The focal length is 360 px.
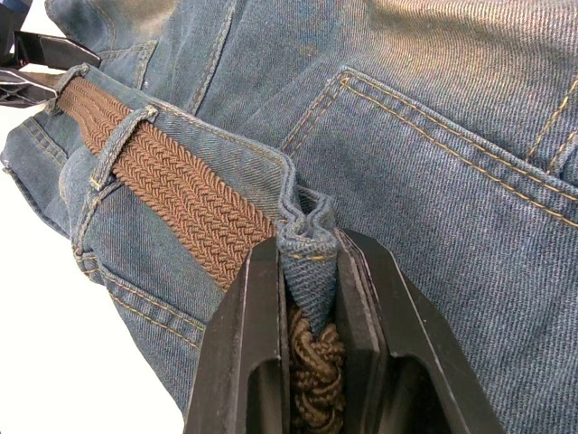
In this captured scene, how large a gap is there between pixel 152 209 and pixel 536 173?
0.119 meters

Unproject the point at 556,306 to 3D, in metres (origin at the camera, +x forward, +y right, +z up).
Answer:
(0.078, 0.061, -0.021)

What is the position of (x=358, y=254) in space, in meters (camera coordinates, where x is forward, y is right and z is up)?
(0.075, 0.015, -0.009)

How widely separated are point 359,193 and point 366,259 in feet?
0.136

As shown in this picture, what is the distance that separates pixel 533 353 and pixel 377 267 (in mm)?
42

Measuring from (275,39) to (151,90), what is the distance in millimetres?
102

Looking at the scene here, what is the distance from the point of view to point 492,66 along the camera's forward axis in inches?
4.01

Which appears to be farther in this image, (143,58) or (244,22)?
(143,58)

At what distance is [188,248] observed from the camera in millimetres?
111

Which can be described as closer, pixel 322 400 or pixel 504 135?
pixel 322 400

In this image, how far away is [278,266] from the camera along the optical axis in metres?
0.071

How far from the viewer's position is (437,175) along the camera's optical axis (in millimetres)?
99

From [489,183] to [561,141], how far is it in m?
0.019

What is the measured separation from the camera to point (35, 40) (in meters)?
0.282

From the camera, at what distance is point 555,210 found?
8.3 centimetres

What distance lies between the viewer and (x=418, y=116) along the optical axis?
0.108 meters

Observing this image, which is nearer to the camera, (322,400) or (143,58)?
(322,400)

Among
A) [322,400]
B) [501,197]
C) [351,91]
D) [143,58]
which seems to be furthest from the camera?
[143,58]

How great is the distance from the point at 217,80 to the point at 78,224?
0.088 meters

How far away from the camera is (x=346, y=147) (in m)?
0.118

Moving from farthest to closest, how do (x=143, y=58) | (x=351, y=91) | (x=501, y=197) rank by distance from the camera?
(x=143, y=58) > (x=351, y=91) > (x=501, y=197)

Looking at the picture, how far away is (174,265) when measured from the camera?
12.5 cm

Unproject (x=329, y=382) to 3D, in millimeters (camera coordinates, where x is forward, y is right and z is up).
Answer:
(63, 7, -31)
